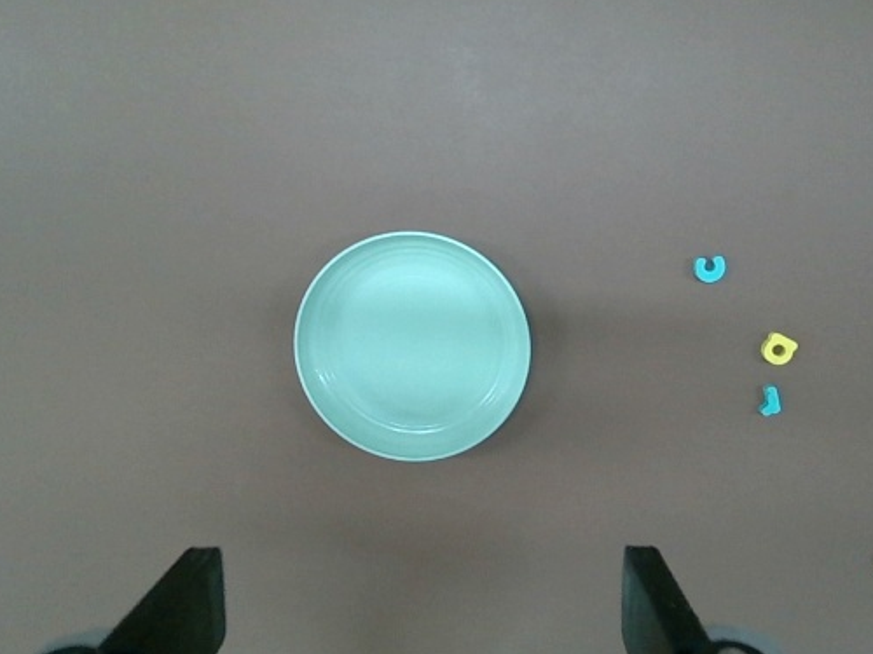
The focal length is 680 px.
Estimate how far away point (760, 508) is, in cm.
60.6
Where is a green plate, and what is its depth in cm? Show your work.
Location: (414, 346)
Edges: (294, 347), (531, 347)
Size in the image = 531 - 294 = 237 px
Actual size ≈ 19.9 cm
Depth = focal length * actual size / size in the image = 680 * 19.9 / 237 = 57.1 cm
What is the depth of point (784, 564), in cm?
61.5
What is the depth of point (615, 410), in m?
0.593
